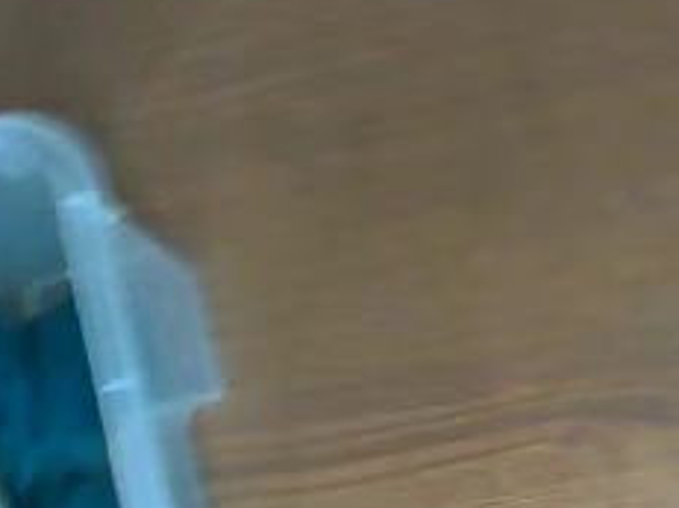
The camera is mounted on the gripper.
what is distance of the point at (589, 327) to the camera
394 millimetres
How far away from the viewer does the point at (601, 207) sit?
401 millimetres
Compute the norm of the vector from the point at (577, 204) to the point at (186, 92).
183 millimetres
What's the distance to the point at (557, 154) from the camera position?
409 millimetres
